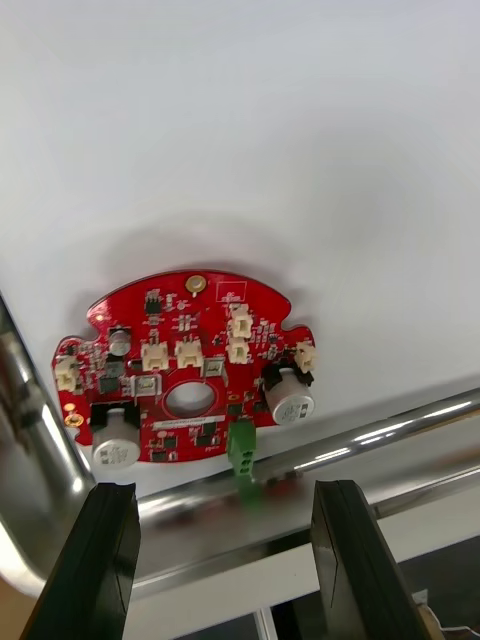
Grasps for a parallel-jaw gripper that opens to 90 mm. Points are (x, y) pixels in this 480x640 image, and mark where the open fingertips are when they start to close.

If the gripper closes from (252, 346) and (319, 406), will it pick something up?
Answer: Yes

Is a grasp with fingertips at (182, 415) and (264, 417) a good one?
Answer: No

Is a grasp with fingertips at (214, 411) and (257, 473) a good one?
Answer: No

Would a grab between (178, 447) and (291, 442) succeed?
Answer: Yes

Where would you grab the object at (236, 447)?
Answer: [[200, 442], [274, 440]]

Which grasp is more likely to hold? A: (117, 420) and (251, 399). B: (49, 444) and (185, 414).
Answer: B

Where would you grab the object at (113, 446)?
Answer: [[56, 428], [169, 424]]

